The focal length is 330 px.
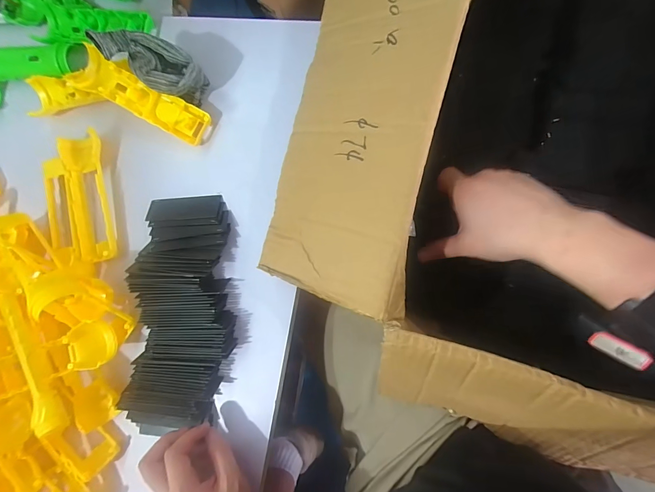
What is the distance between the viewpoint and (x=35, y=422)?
0.36 m

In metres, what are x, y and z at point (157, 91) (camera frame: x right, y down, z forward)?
(-0.195, -0.177, 0.383)

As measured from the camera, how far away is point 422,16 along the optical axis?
272mm

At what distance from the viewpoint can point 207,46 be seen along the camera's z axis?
1.352ft

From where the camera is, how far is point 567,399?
24.7 centimetres

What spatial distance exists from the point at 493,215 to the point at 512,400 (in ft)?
0.52

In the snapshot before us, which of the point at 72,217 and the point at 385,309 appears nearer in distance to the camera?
the point at 385,309

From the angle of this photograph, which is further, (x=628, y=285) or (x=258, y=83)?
(x=258, y=83)

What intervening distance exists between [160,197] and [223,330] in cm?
18.7

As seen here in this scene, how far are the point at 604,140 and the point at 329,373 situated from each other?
0.41 meters

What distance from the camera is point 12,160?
18.46 inches

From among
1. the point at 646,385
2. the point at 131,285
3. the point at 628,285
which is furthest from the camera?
the point at 131,285

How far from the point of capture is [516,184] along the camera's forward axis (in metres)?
0.29

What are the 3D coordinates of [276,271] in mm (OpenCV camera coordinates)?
(-53, 27, 345)

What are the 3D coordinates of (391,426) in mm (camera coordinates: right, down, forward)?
(73, 205, 380)

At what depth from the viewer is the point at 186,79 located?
0.37m

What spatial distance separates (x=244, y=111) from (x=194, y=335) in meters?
0.27

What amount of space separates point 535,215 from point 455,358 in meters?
0.13

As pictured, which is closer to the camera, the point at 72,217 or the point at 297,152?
the point at 297,152

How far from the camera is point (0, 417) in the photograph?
0.39 metres

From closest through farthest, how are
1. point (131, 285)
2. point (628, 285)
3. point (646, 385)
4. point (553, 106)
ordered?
point (628, 285)
point (646, 385)
point (553, 106)
point (131, 285)

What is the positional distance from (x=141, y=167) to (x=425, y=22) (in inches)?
14.04

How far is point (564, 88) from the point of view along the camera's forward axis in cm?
34.1
